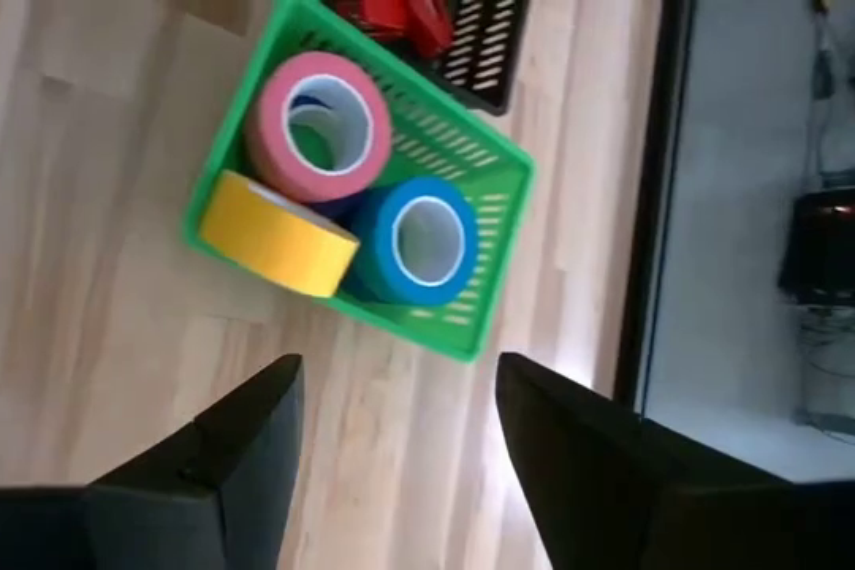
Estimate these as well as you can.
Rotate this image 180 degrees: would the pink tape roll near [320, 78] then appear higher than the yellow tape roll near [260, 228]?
no
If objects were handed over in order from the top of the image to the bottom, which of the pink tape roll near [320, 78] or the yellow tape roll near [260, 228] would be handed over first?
the pink tape roll
